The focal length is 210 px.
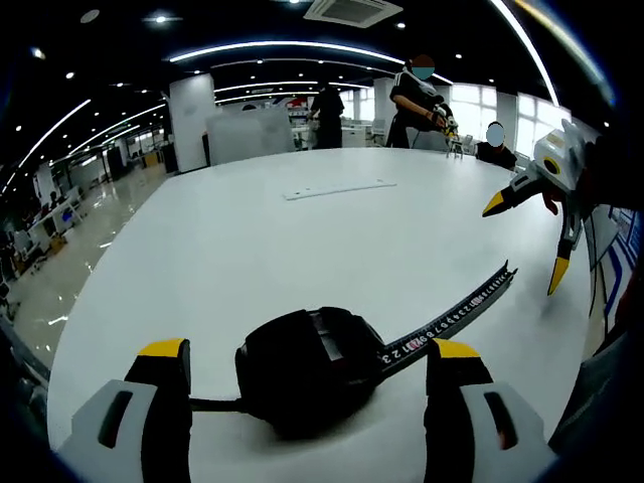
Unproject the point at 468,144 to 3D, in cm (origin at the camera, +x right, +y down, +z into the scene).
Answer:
(306.2, -203.4, 314.7)

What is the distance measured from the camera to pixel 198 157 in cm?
384.0

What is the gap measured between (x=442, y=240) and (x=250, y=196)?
0.42m

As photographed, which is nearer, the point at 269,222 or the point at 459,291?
the point at 459,291

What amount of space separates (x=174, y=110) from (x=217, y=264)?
15.954 feet

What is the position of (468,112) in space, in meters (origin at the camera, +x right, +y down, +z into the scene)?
(3.759, -3.296, 3.501)

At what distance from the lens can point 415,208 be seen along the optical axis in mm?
404

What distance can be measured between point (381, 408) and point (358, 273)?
0.519 ft

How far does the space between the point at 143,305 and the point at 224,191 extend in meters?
0.40

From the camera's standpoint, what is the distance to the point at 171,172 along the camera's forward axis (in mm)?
3864

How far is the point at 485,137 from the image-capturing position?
336.0 cm

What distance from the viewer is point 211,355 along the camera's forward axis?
15.9 centimetres

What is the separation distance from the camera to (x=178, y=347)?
78mm

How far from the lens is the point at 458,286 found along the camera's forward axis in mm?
219

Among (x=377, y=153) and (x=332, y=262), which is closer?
(x=332, y=262)

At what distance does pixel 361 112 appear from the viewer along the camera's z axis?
5.13 m

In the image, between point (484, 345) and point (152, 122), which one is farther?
point (152, 122)
